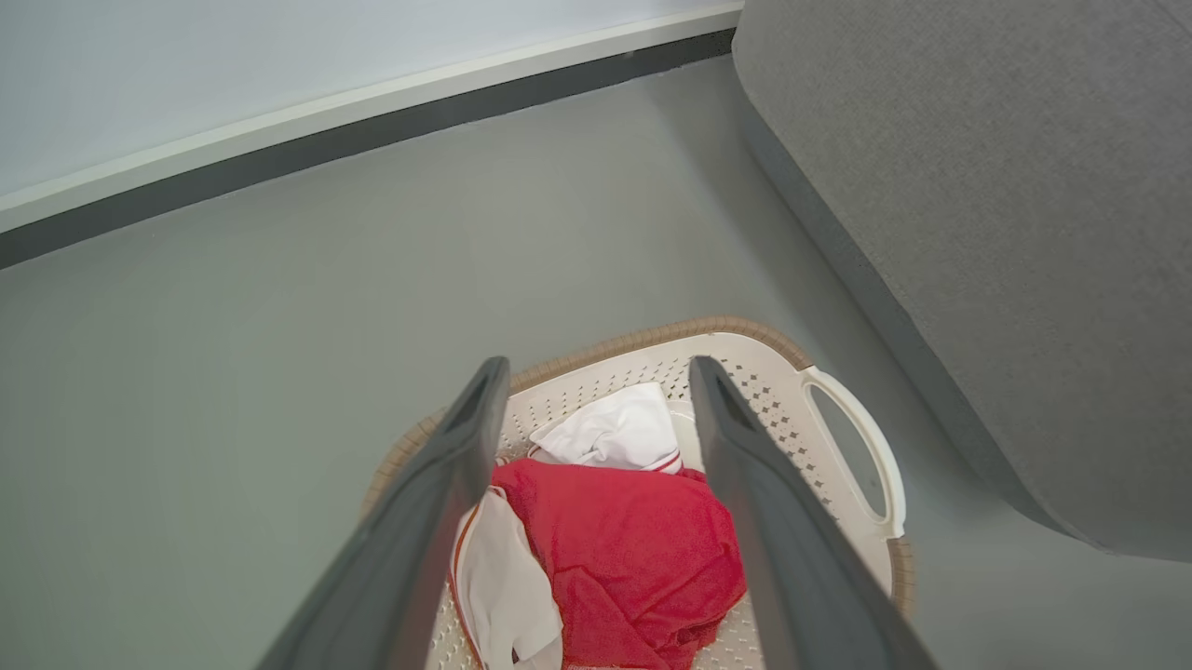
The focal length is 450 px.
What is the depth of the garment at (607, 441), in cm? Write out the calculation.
Physical size: about 10.3 cm
Endpoints: (552, 456), (671, 424)
Apparent size = sqrt((671 - 552)^2 + (456 - 424)^2) = 123 px
Distance = focal length * physical size / apparent size = 450 * 10.3 / 123 = 37.7 cm
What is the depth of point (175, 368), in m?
0.387
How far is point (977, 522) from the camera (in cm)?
45.7
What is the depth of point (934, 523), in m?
0.453
